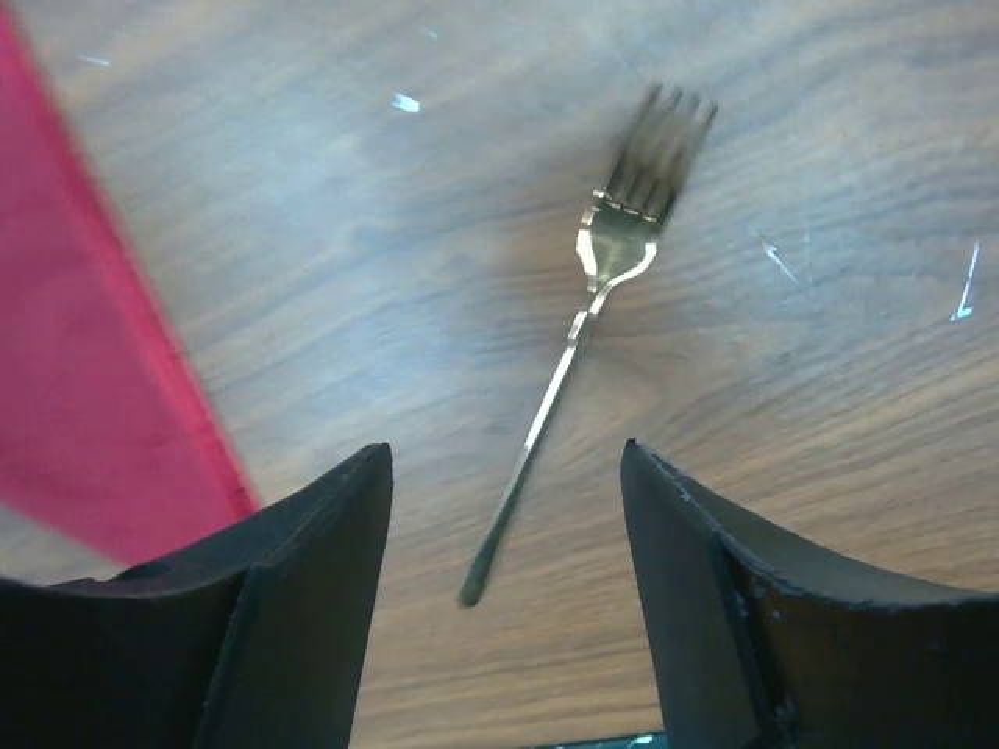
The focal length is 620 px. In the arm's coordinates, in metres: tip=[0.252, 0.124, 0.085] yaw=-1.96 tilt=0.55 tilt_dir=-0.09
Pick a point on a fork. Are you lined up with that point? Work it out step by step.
Fork: pixel (626, 217)
Going straight down, the gripper lands at: (545, 362)
Gap right in the image ≈ 0.025 m
Gap up in the image ≈ 0.051 m
Image right, in the arm's axes = (cos(yaw), sin(yaw)) = (cos(-1.96), sin(-1.96)) = (-0.379, -0.925)
Image up, in the arm's axes = (-sin(yaw), cos(yaw)) = (0.925, -0.379)
Move = gap right * image right + gap up * image up = 0.025 * (-0.379, -0.925) + 0.051 * (0.925, -0.379) = (0.038, -0.042) m
Target = tip + move = (0.252, 0.124) + (0.038, -0.042) = (0.290, 0.082) m
Length of the move = sqrt(0.038^2 + (-0.042)^2) = 0.057 m
Lined up (within 0.02 m)? 0.057 >= 0.02, so no
